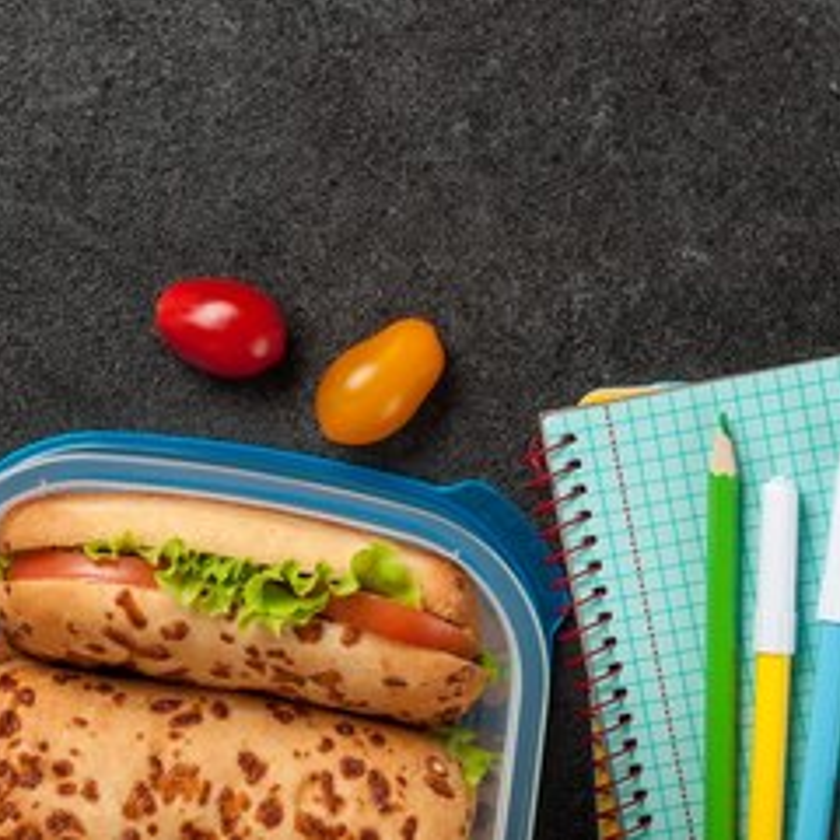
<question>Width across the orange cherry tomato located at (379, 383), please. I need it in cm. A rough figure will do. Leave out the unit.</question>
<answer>2</answer>
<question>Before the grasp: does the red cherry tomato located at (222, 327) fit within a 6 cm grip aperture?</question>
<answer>Yes</answer>
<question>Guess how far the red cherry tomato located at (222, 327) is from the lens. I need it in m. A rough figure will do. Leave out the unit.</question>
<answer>0.90</answer>
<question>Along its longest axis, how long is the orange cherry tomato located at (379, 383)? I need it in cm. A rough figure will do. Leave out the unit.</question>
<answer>4</answer>
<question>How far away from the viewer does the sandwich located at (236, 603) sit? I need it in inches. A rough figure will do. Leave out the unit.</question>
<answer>33</answer>
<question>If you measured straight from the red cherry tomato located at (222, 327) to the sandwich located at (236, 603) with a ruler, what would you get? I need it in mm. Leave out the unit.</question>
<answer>91</answer>
